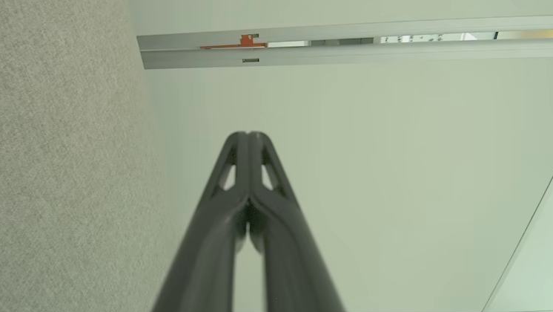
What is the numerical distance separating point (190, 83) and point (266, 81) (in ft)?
0.548

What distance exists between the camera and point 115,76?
32.0cm

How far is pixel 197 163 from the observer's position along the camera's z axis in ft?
2.980

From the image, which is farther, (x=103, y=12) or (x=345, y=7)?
(x=345, y=7)

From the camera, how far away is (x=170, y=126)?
0.839m

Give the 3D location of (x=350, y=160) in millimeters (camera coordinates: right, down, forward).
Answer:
(181, 7, 916)

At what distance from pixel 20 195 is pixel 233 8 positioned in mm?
574

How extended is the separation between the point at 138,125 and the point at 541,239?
123.1 cm

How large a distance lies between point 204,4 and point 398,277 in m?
1.005

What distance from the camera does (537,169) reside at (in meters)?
0.963

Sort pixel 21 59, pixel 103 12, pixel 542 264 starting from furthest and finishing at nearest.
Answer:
1. pixel 542 264
2. pixel 103 12
3. pixel 21 59

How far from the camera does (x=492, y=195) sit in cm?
100.8

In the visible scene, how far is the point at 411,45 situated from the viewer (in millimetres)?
746

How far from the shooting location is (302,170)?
93.3cm

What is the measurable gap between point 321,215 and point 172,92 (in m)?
0.528

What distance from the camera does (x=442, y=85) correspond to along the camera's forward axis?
0.803 meters

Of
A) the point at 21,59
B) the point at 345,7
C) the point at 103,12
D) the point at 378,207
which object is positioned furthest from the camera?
the point at 378,207

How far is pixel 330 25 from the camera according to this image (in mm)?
706

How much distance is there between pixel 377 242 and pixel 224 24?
2.502 ft

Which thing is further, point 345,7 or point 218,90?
point 218,90

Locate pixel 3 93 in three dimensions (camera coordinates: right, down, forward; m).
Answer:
(-0.149, -0.034, 0.179)

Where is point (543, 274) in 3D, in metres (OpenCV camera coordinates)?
(0.841, 0.371, 1.234)

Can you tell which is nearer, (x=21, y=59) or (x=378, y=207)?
(x=21, y=59)
